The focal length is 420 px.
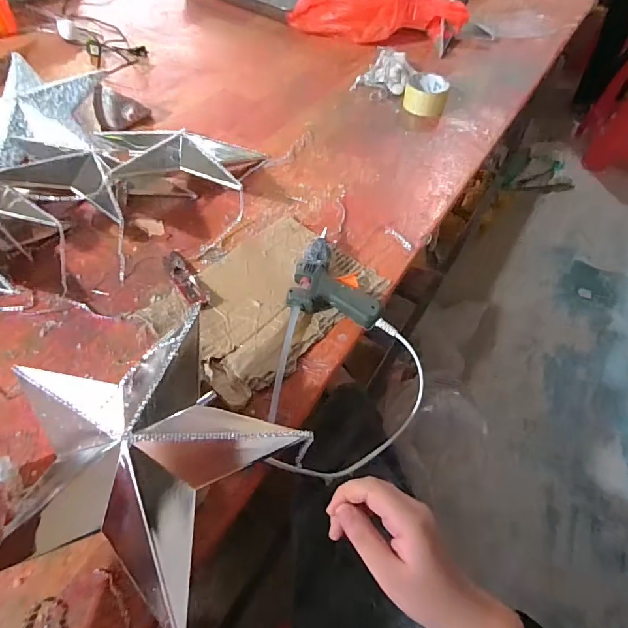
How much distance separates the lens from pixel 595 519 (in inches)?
41.76

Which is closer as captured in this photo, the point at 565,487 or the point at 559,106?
the point at 565,487

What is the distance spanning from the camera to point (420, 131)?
0.780 meters

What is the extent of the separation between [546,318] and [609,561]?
0.722m

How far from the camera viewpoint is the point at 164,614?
0.918ft

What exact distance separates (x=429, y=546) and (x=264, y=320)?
0.293m

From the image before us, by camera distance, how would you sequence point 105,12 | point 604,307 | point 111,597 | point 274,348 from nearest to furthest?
point 111,597
point 274,348
point 105,12
point 604,307

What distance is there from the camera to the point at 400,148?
0.745m

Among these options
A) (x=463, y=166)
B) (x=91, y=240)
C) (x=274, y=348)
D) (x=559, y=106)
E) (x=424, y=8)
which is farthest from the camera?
(x=559, y=106)

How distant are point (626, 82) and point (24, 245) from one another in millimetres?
2305

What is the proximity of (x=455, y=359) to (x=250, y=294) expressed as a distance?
818mm

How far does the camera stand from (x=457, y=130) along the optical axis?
78.4cm

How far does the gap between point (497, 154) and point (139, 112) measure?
1.374 meters

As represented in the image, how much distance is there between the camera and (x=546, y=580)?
3.293ft

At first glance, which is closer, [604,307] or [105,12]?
[105,12]

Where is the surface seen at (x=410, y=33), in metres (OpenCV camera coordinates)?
(0.226, -0.659, 0.990)

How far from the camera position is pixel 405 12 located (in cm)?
94.8

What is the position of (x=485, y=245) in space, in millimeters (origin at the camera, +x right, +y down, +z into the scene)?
(648, -261, 1594)

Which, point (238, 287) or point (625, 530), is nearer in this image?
point (238, 287)

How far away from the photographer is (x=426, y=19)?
3.152ft

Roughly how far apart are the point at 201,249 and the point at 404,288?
3.227 feet

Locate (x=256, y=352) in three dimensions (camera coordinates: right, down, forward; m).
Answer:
(-0.066, 0.044, 0.478)

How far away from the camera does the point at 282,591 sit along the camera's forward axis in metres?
1.010
